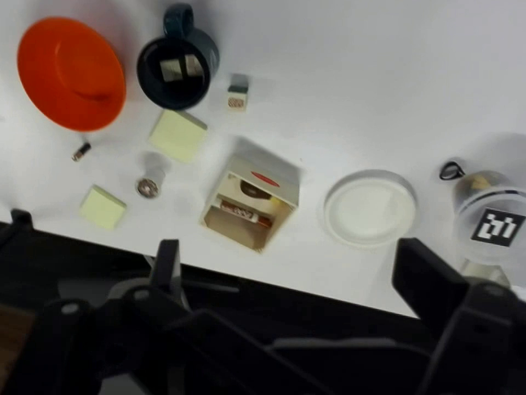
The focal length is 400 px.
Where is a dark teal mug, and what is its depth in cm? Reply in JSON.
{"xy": [179, 58], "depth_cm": 56.9}
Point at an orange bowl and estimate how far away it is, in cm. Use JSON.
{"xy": [70, 69], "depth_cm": 64.6}
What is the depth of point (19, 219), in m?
0.88
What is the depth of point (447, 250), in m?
0.72
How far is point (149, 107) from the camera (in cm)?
66.8
